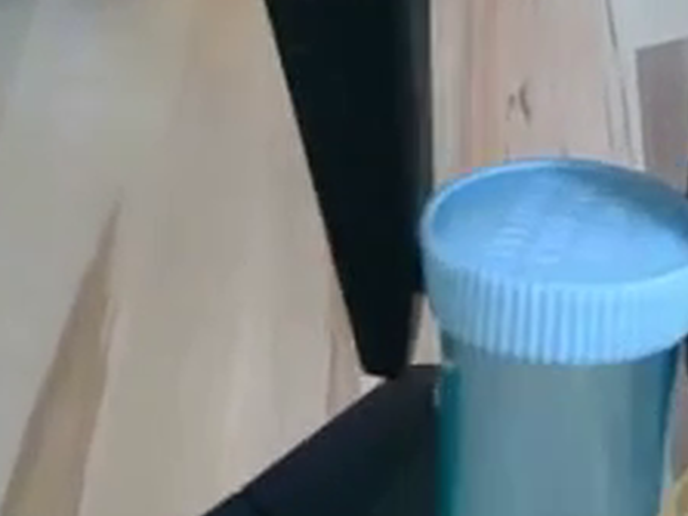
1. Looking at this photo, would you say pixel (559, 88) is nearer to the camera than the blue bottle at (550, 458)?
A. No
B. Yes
A
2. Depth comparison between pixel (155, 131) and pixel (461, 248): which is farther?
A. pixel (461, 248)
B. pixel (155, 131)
B
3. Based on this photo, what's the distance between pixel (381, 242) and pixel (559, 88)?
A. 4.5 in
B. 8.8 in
B
